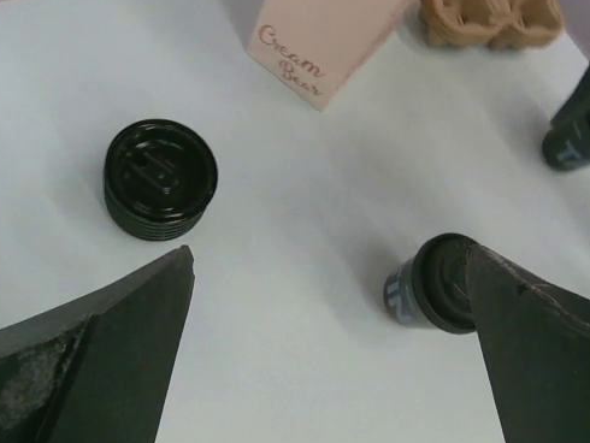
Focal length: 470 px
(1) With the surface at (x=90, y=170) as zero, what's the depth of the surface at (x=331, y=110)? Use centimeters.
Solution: 9.2 centimetres
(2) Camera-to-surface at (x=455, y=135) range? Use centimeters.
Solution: 58.5 centimetres
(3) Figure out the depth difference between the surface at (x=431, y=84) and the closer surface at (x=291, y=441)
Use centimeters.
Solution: 16.6 centimetres
